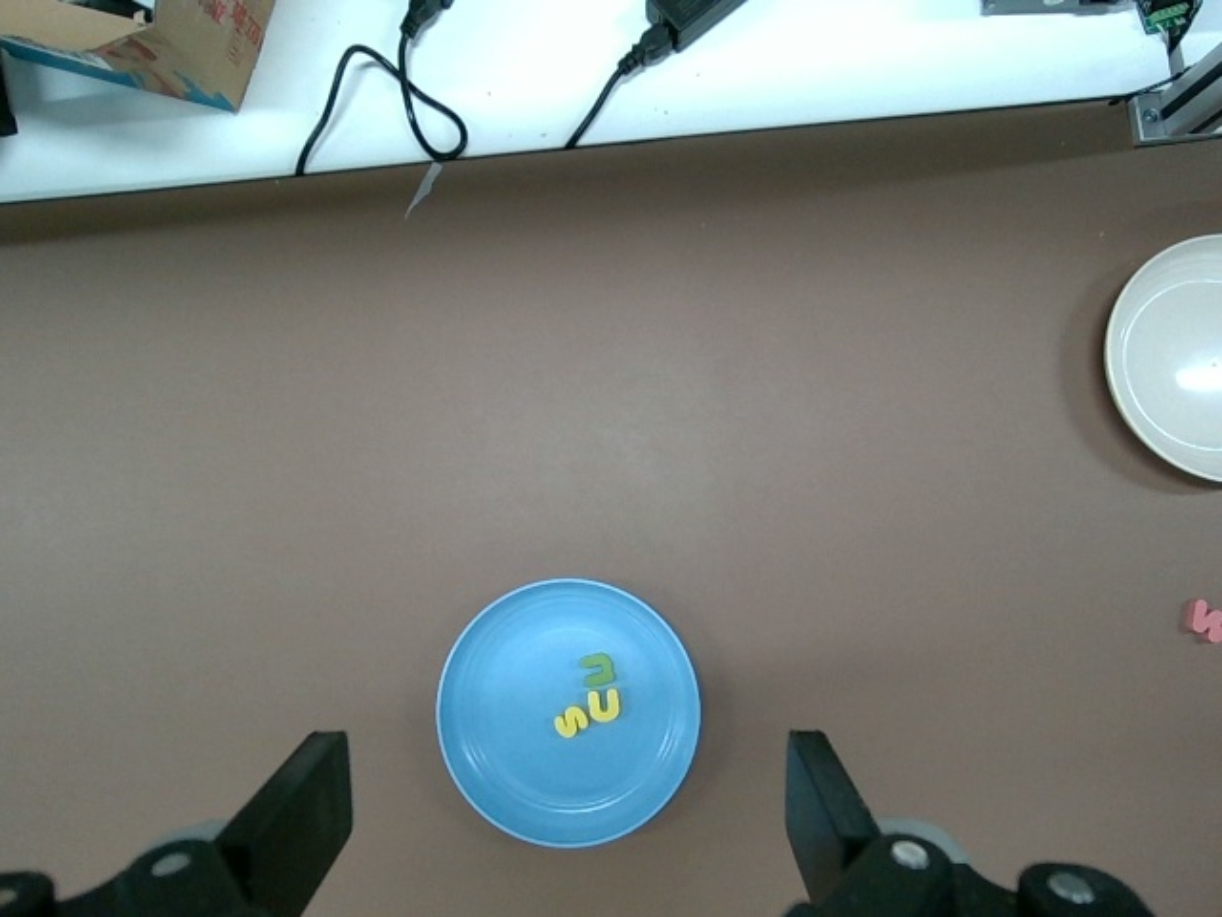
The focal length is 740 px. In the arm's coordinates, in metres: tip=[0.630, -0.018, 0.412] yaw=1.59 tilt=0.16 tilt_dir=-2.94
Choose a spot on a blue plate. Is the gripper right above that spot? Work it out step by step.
Blue plate: at (566, 696)
Spot straight below the gripper: (621, 581)
Offset right in the picture ~ -0.044 m
Offset up in the picture ~ -0.087 m
Picture right, in the arm's axes = (cos(yaw), sin(yaw)) = (cos(1.59), sin(1.59)) = (-0.019, 1.000)
Picture up, in the arm's axes = (-sin(yaw), cos(yaw)) = (-1.000, -0.019)
Move = offset right * picture right + offset up * picture up = -0.044 * (-0.019, 1.000) + (-0.087) * (-1.000, -0.019) = (0.088, -0.042) m
Goal = tip + move = (0.630, -0.018) + (0.088, -0.042) = (0.718, -0.060) m
Distance to move = sqrt(0.088**2 + (-0.042)**2) = 0.098 m
Lined up (within 0.02 m)? 0.098 >= 0.02, so no
